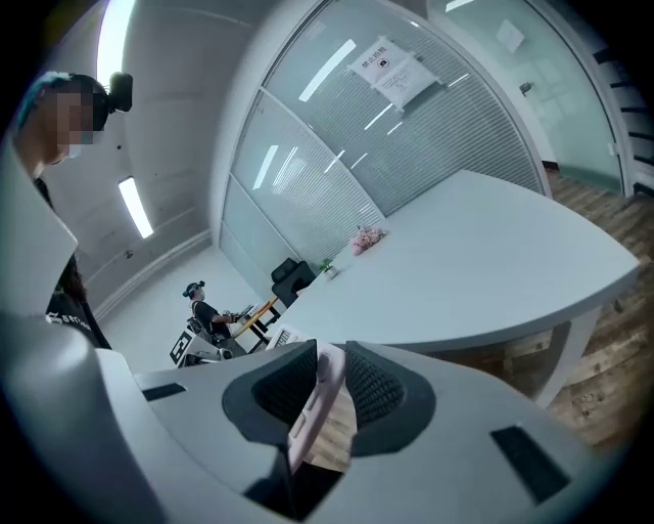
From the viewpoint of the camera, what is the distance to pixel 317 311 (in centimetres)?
50.7

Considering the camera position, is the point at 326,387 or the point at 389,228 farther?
the point at 389,228

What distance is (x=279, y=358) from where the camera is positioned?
0.254 feet

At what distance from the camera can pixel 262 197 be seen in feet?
5.422

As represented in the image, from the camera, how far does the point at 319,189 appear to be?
1.261 meters

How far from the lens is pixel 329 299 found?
1.731 ft

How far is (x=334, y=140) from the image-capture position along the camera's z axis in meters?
0.975

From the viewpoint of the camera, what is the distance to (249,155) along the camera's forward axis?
1407mm

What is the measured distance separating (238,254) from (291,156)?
232.0 cm

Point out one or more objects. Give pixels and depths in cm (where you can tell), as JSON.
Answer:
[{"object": "desk", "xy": [253, 318], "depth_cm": 177.9}, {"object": "calculator", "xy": [318, 399]}]

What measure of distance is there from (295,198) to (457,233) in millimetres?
1431

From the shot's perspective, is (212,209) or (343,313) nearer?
(343,313)

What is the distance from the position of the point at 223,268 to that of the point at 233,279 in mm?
372

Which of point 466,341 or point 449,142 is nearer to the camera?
point 466,341

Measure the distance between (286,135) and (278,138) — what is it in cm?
11.0

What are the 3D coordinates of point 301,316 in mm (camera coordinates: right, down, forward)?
(-106, 198, 565)

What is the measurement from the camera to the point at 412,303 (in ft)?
0.767

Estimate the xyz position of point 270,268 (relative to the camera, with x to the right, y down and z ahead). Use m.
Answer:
(-0.972, 0.065, 2.429)
